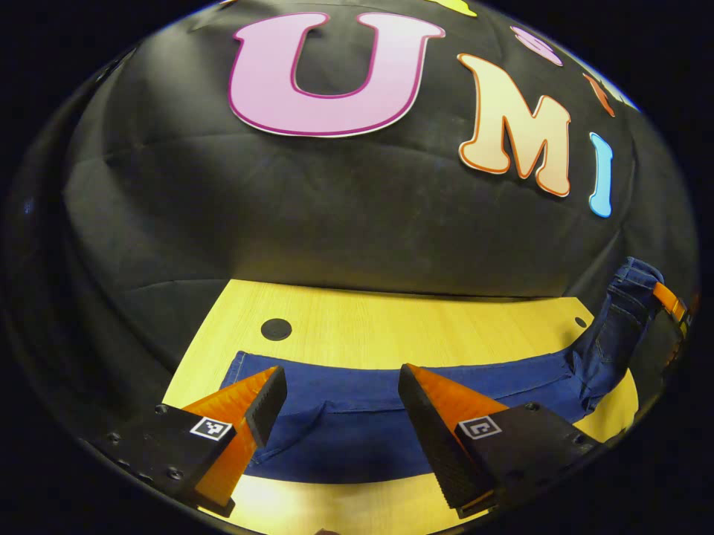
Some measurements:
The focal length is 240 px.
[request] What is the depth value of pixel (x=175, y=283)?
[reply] 42.6 cm.
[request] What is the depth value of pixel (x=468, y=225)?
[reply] 38.3 cm.
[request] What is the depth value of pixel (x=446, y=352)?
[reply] 36.8 cm.
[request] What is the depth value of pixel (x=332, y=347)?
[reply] 35.5 cm.
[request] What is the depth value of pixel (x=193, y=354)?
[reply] 28.0 cm.
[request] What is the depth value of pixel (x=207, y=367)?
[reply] 26.6 cm.
